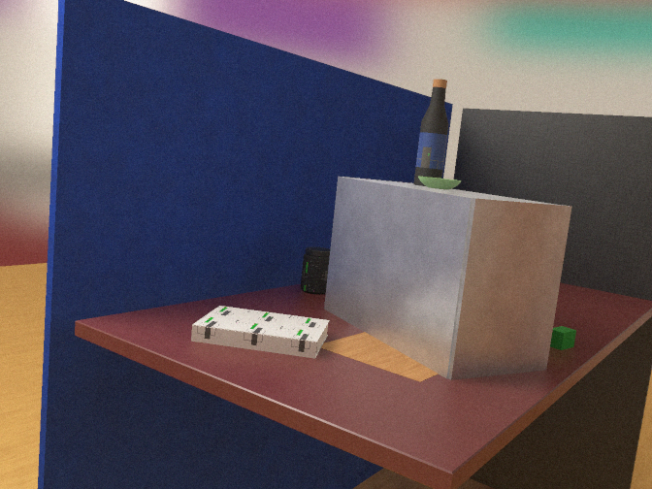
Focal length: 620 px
(1) Which is farther from the spot the photo was taken from, the jar near <315, 270> or the block near <563, 338>?
Solution: jar
(2) camera to point <366, 173> distance pls
[m]
Solution: 1.95
(3) Which sits further from the lens, point <427, 410> or point <324, 309>?
Solution: point <324, 309>
(4) which is nearer, point <535, 267> or the bowl near <439, 182>
Solution: point <535, 267>
(5) Quick one: depth of the book near <261, 331> (m)?
Solution: 1.09
